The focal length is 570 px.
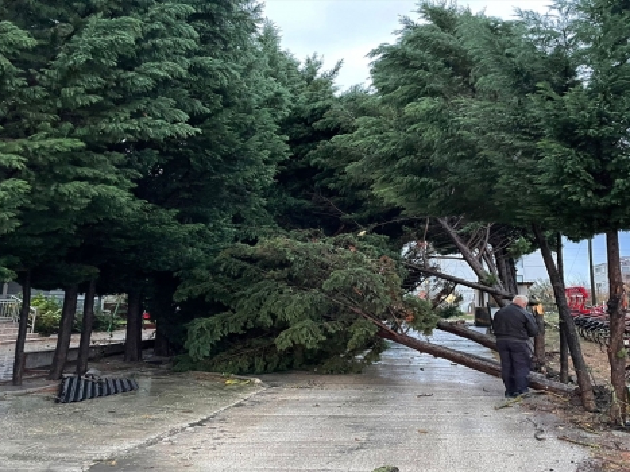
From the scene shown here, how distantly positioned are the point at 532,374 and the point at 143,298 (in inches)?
345

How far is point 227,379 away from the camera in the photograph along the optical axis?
35.7 feet

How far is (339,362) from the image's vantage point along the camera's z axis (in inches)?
456

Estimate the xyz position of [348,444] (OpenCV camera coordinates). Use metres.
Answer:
(0.36, 2.19, 6.00)

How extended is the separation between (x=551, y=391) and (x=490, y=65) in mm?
4901

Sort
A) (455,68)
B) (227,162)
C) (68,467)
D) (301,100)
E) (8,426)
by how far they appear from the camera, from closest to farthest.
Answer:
(68,467), (8,426), (455,68), (227,162), (301,100)

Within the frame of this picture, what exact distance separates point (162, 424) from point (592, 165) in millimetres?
5850

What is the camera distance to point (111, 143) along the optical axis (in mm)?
8546

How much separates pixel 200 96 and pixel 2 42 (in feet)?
11.8

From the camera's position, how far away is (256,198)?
1309 cm

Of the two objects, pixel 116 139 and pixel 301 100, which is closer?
pixel 116 139

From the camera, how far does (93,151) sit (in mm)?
8415

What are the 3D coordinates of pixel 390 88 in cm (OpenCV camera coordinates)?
(138, -270, 1039)

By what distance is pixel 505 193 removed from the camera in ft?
23.9

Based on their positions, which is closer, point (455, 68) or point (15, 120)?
point (15, 120)

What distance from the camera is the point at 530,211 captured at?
679cm

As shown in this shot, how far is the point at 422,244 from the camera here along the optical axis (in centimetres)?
1491

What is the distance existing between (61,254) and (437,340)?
14.5 meters

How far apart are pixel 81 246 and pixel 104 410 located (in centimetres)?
345

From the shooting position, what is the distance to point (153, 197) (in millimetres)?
11394

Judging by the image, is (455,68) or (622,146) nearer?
(622,146)

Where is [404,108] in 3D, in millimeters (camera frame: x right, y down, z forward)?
(1482, -2118, 9449)

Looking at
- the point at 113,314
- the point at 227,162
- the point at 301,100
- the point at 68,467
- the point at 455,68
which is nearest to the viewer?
the point at 68,467
